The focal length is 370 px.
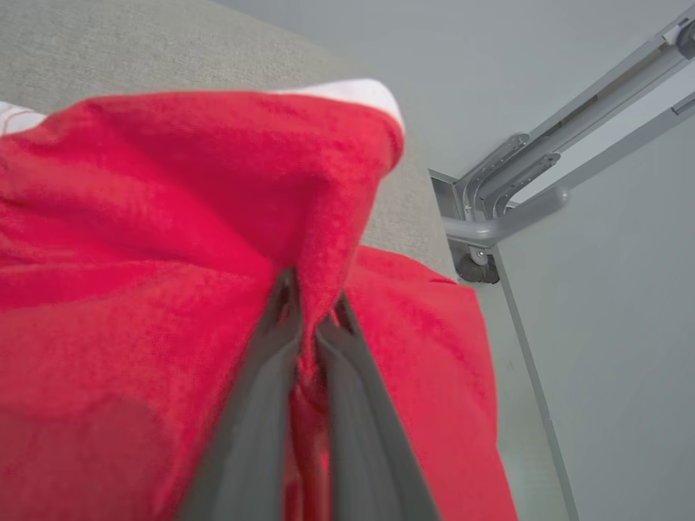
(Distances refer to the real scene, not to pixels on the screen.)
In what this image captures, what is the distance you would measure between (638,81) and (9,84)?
934mm

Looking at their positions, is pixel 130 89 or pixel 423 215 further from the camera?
pixel 423 215

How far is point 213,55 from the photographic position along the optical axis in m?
0.227

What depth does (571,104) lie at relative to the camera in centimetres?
79.0

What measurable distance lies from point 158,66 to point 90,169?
10.7cm

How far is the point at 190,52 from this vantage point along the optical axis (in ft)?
0.714

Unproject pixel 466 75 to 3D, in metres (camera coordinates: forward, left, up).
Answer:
(0.678, -0.212, 0.330)

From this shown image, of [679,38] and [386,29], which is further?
[679,38]

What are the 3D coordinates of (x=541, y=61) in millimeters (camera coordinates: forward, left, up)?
(680, -343, 353)

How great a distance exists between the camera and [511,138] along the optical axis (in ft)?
2.823

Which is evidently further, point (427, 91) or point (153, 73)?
point (427, 91)

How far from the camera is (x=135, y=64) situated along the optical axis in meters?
0.190

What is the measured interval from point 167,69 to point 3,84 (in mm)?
80

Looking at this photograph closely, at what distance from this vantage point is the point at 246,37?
0.842ft

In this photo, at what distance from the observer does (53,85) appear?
0.519 feet

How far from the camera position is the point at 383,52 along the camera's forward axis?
60.2cm
